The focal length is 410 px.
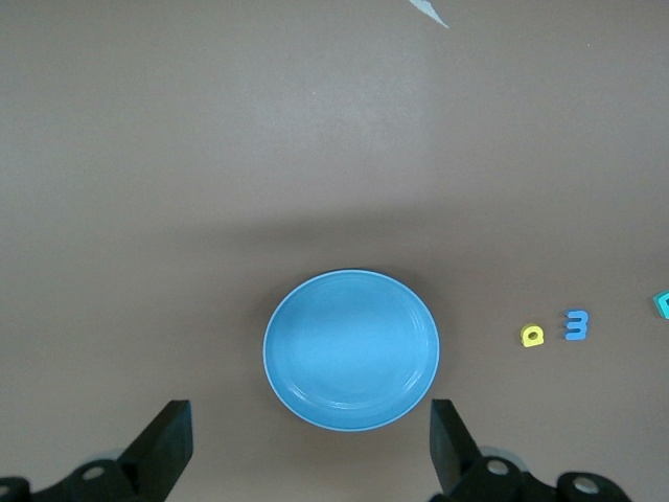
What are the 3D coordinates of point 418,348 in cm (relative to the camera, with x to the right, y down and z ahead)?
(9.3, 10.7, 46.6)

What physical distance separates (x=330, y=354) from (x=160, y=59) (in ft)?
1.186

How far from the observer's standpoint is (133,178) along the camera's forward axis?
16.84 inches

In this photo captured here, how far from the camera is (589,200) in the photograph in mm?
443

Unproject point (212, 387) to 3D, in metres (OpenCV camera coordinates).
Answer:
(-0.150, 0.158, 0.485)

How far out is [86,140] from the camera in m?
0.418

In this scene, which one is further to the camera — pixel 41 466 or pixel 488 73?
pixel 41 466

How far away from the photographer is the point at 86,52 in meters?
0.399

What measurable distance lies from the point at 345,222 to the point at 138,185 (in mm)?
224

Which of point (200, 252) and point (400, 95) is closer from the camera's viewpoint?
point (400, 95)

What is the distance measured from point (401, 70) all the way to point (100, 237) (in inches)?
14.45

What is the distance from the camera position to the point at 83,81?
1.328ft

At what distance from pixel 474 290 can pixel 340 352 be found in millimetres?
171

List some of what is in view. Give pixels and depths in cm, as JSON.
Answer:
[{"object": "blue plate", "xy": [351, 350], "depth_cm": 47.3}]

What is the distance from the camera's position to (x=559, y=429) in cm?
50.8

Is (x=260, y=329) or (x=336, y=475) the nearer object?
(x=260, y=329)

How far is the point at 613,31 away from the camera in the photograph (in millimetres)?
404

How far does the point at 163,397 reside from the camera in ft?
1.596
